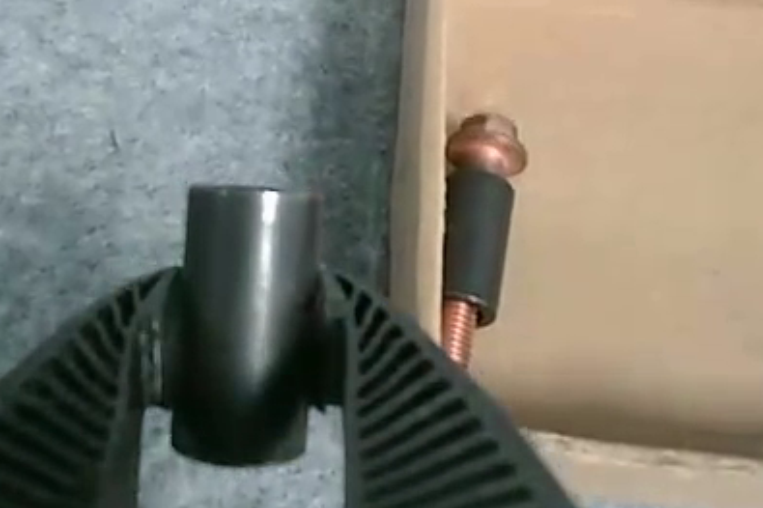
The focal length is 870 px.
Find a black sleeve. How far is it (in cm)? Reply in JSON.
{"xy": [250, 311], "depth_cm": 10.3}
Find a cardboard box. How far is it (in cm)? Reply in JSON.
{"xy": [429, 51], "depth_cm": 18.4}
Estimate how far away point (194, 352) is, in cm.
10.6
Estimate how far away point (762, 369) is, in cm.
19.8
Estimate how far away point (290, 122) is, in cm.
23.2
